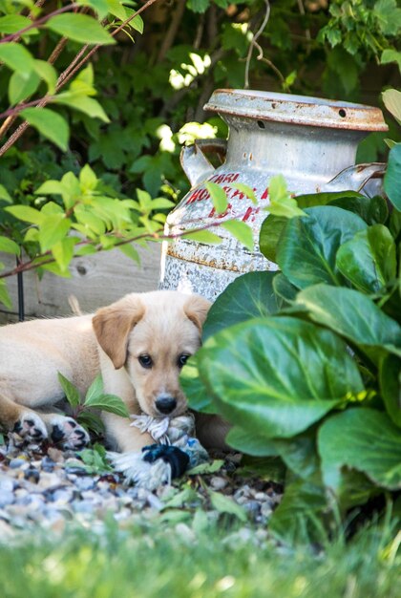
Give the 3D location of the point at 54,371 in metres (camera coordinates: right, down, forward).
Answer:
(-0.56, 0.28, 3.59)

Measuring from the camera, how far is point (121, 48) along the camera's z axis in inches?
254

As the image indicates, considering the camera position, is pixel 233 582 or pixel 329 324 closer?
pixel 233 582

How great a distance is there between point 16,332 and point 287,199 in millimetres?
1534

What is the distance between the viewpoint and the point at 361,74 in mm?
6605

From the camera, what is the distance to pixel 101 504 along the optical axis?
269 centimetres

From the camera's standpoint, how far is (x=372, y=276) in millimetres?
2865

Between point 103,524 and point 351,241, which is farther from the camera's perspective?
point 351,241

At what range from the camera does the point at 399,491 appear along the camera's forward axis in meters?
2.71

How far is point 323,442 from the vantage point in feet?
7.70

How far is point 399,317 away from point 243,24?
10.8 ft

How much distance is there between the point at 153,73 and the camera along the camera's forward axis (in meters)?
6.07

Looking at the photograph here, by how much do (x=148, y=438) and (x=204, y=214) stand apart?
3.22 feet

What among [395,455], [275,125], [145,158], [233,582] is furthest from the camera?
[145,158]

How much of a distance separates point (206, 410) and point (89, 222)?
722mm

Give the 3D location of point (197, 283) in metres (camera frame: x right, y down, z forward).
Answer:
(-0.01, -0.07, 3.84)

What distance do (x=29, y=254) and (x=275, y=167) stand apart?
5.68 feet

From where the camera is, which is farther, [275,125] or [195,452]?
[275,125]

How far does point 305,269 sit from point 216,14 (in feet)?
12.6

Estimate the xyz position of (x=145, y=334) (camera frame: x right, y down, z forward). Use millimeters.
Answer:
(-201, 131, 3387)

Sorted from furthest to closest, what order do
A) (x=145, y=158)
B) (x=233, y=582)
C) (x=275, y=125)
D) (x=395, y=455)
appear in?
1. (x=145, y=158)
2. (x=275, y=125)
3. (x=395, y=455)
4. (x=233, y=582)

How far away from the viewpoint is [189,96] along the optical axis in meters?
6.20

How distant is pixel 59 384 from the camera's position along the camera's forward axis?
3584 millimetres
